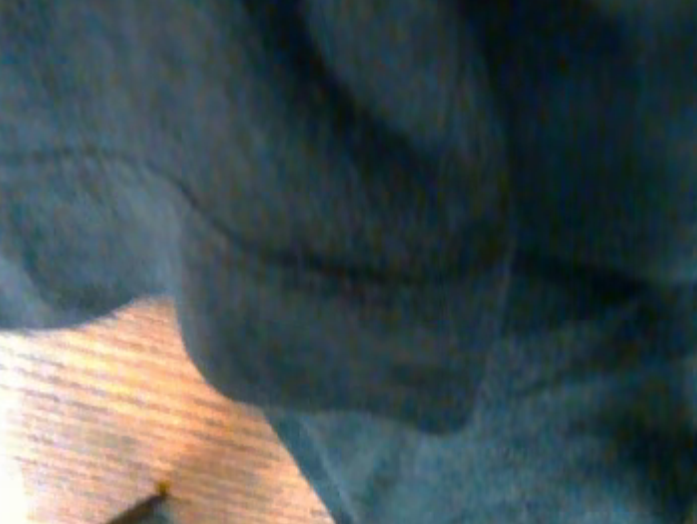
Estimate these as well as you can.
- depth of point 328,147 (mm): 76
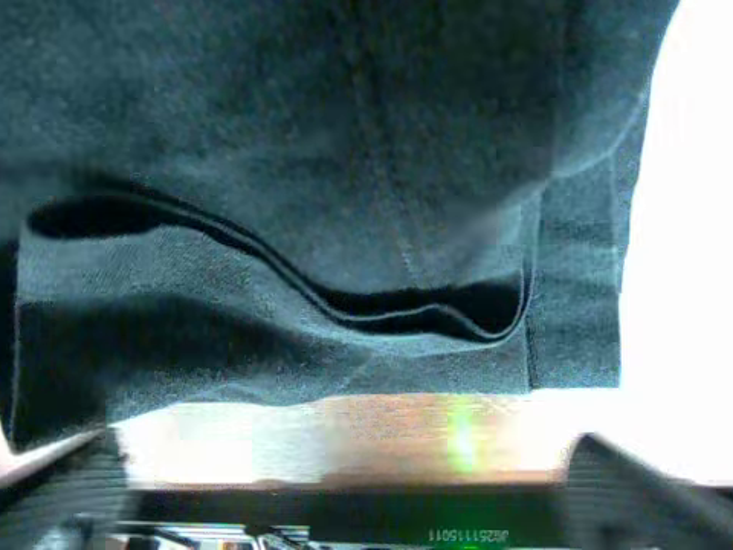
- depth of point 669,75 (mm): 89
